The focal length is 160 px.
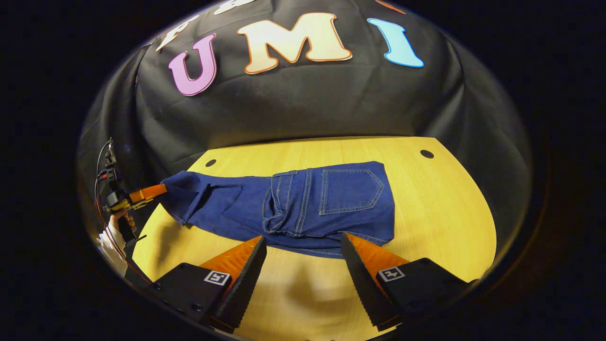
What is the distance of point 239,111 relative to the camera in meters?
0.490

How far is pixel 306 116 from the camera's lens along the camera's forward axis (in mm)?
505

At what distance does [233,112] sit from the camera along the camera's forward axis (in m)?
0.492

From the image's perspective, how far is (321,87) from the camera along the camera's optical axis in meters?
0.420

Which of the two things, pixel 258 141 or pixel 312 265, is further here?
pixel 258 141

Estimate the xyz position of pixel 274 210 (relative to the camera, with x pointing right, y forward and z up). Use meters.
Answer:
(-0.062, 0.313, -0.090)

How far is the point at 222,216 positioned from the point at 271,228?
6.29 inches

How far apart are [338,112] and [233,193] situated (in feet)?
1.490

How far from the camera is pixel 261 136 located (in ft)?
1.896

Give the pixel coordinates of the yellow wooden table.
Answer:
(440,208)

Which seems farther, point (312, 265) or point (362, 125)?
point (362, 125)

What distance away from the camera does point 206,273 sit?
0.198ft

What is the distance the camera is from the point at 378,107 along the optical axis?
0.448 metres

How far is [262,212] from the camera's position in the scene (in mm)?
309

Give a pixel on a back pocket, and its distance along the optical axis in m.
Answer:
(350, 189), 0.286 m

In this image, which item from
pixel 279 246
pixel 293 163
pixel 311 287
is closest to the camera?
pixel 311 287

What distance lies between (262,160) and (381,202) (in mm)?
421

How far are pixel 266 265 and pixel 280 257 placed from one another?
0.111ft

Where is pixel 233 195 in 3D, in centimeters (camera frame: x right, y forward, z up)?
(-19.5, 38.3, -6.6)
